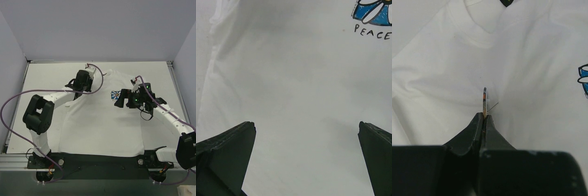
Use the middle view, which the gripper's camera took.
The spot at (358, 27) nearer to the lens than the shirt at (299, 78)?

Yep

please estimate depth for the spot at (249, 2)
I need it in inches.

Approx. 13.5 inches

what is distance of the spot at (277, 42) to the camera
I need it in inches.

Approx. 12.3 inches

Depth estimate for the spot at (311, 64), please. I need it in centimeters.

Approx. 27.8 centimeters

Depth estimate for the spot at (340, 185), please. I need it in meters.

Approx. 0.265 meters

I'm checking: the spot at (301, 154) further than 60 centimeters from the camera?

Nope

